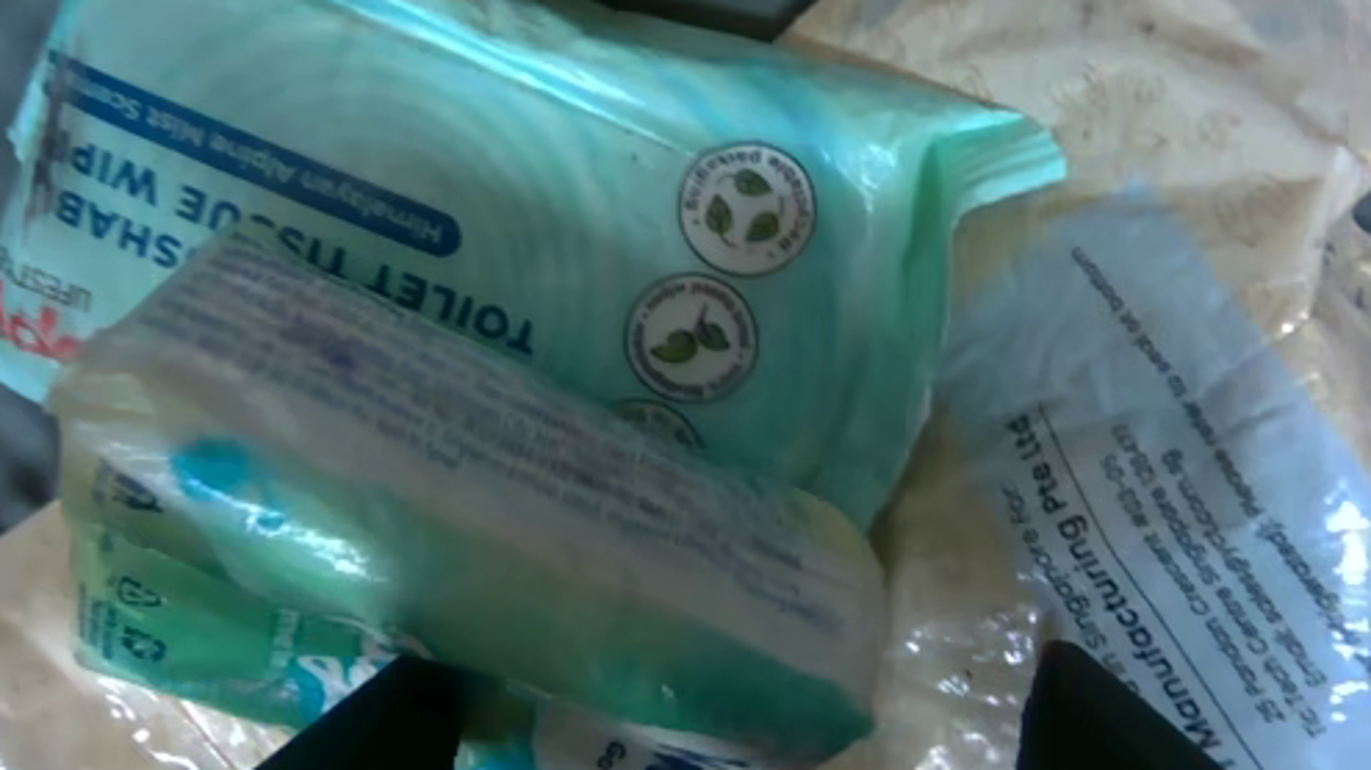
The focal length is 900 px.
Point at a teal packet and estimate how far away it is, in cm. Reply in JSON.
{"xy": [649, 198], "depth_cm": 9.7}
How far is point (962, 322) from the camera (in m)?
0.105
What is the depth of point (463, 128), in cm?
9.8
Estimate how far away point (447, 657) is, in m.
0.085
